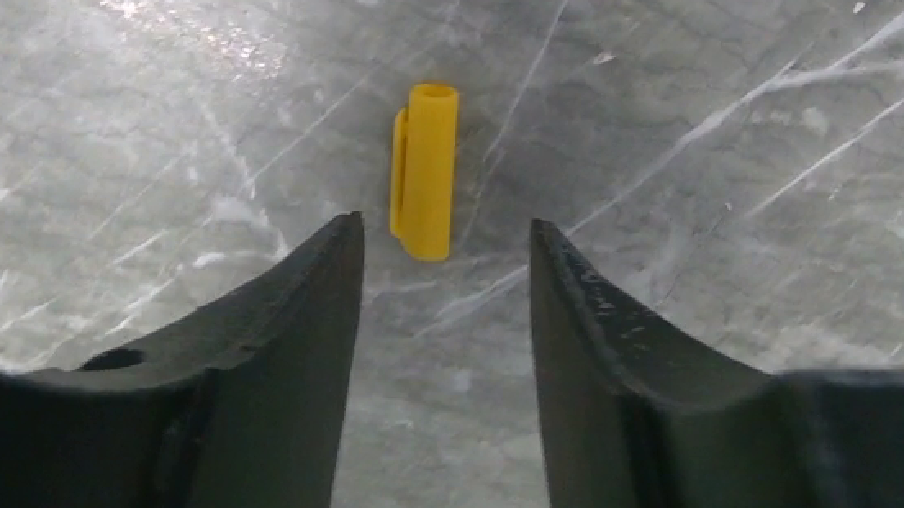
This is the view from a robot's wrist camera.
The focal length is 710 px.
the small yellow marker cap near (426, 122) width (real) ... 1.5cm.
